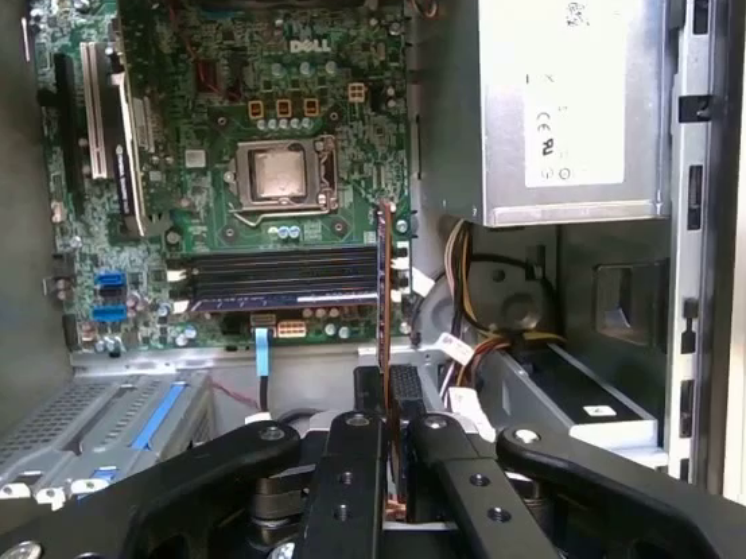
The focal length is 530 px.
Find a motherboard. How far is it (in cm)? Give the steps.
Position in the image: (226, 147)
Edge pixels: (48, 163), (408, 145)
Size in pixels = sqrt((408 - 48)**2 + (163 - 145)**2) = 360 px
True size ~ 24.3 cm
Distance = focal length * true size / size in pixels = 530 * 24.3 / 360 = 35.8 cm
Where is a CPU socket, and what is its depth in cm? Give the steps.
Position in the image: (280, 175)
Edge pixels: (225, 178), (335, 174)
Size in pixels = sqrt((335 - 225)**2 + (178 - 174)**2) = 110 px
True size ~ 7.4 cm
Distance = focal length * true size / size in pixels = 530 * 7.4 / 110 = 35.7 cm
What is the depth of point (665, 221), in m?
0.229
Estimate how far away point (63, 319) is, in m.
0.367
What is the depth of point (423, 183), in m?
0.366
